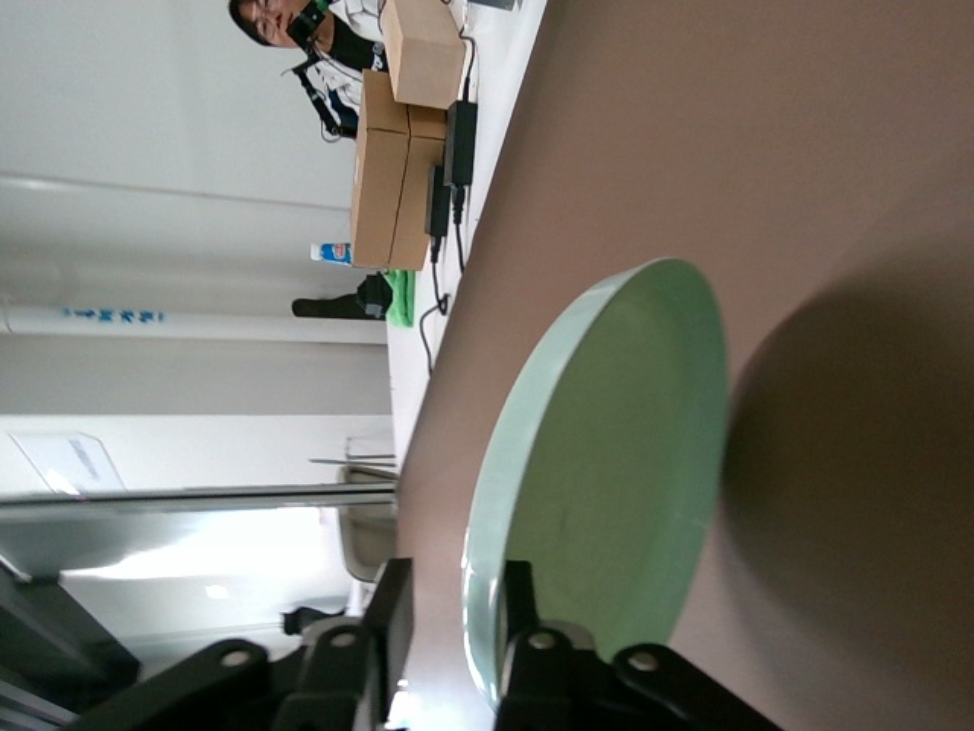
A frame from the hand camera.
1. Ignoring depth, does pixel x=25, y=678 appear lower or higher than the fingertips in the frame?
Lower.
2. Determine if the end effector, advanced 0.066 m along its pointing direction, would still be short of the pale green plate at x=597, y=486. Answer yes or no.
No.
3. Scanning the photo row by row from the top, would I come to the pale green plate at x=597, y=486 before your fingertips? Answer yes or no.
Yes.
